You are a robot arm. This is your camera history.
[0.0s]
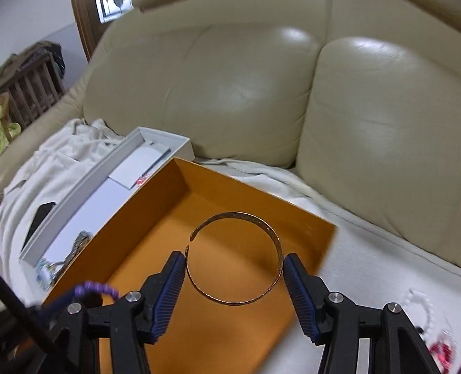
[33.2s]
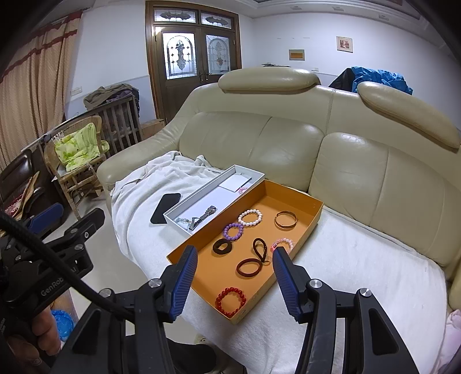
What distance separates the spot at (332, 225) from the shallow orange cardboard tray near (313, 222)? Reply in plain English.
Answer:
About 4.6 inches apart.
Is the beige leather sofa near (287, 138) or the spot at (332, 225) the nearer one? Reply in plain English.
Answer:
The spot at (332, 225).
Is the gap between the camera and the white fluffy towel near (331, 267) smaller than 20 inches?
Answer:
Yep.
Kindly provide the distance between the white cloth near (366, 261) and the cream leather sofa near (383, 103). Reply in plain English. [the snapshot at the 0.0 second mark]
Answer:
My estimate is 7.8 inches.
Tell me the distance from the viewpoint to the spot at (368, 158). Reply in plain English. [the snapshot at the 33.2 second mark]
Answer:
Roughly 16.6 inches.
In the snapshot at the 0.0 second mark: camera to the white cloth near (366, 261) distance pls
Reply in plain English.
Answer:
Roughly 8.0 inches from the viewpoint.
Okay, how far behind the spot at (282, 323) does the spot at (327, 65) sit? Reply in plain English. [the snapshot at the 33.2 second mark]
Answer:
Looks like 84.7 inches.
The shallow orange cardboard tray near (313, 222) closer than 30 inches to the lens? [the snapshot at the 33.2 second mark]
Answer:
Yep.
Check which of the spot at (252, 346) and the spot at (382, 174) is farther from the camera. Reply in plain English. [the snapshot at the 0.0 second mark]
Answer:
The spot at (382, 174), by depth.
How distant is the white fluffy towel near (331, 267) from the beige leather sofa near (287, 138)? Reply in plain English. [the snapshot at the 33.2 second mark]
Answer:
The distance is about 18.4 inches.
